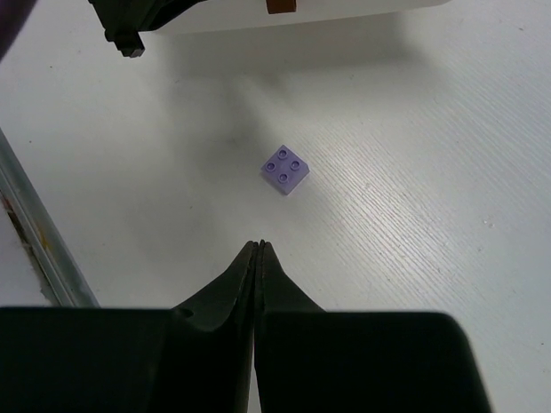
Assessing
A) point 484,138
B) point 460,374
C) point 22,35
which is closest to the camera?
point 460,374

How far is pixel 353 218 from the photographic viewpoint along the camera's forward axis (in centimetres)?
31.7

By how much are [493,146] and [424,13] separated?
0.150 metres

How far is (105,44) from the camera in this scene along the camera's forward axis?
41.4 cm

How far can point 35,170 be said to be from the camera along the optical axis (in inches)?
15.57

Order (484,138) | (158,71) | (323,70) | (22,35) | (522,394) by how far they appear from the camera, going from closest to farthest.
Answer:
(522,394) → (484,138) → (323,70) → (158,71) → (22,35)

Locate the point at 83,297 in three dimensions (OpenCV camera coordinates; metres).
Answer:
(-0.197, 0.094, 0.353)

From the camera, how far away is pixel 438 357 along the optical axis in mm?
31

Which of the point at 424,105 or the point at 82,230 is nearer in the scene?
the point at 424,105

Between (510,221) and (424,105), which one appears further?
(424,105)

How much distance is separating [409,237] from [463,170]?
78mm

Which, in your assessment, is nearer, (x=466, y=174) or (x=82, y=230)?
(x=466, y=174)

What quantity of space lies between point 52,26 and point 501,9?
1.671 feet

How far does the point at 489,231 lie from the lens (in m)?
0.294

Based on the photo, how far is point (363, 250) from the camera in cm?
31.0

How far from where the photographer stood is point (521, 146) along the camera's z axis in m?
0.303

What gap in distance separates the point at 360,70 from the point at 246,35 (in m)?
0.131

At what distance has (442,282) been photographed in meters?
0.292

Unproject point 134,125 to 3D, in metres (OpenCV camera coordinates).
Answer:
(-0.155, -0.089, 0.382)

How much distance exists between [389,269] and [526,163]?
0.150 metres

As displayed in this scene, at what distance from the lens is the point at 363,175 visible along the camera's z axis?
32.4 cm

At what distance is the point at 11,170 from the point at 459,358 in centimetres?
49.9

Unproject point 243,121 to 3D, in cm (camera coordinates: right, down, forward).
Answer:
(-3.2, -8.7, 35.8)
